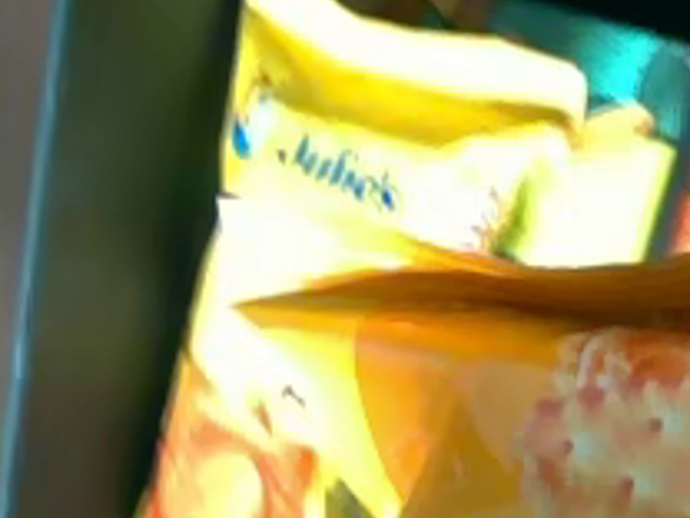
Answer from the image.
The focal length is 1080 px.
Please identify which of the yellow cracker packet at (681, 513) and the point at (4, 287) is nearest the camera.
Answer: yellow cracker packet at (681, 513)
Please tell me the depth of the point at (472, 453) as seen from the camera. Use centimetres. Just the number.
Answer: 7.7
Checking: how far is the point at (532, 214) from my camera right now in centimetres? Just the number.
Answer: 17.6
